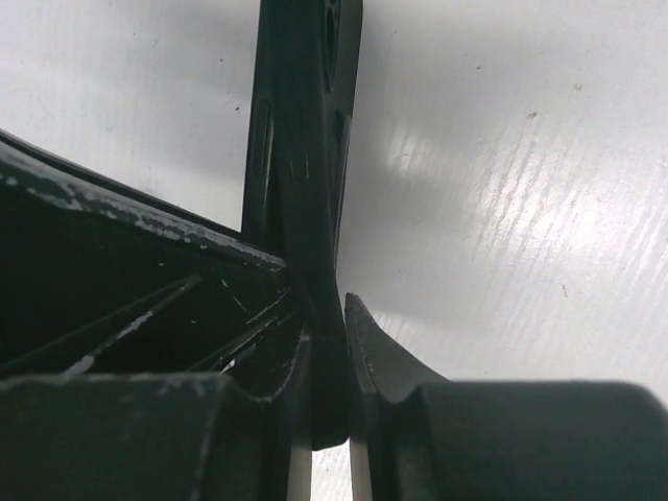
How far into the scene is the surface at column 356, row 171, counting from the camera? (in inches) Maybe 6.6 in.
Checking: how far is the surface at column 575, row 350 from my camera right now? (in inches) 6.4 in.
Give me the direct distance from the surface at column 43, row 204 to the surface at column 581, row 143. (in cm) Somewhere around 16.1 cm.
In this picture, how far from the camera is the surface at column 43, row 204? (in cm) Around 6.5 cm.
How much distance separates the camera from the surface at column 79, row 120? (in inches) Roughly 7.6 in.
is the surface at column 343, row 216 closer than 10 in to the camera Yes
